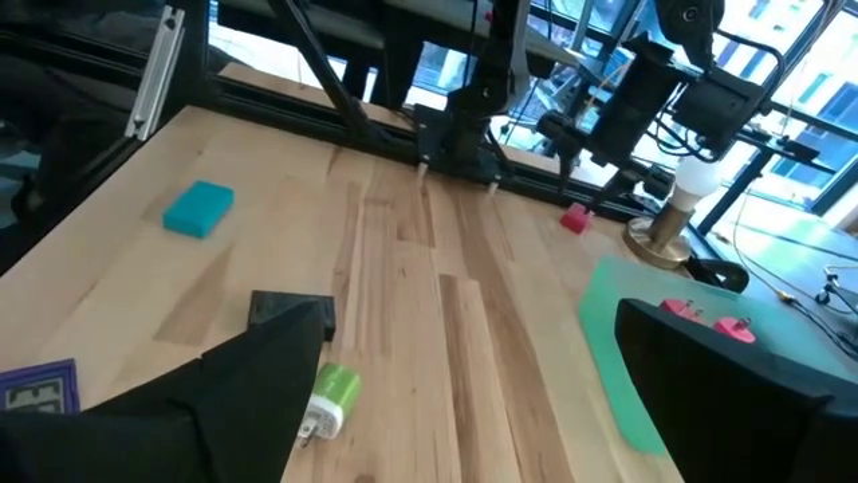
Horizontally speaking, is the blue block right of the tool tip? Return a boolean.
False
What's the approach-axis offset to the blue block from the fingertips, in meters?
0.26m.
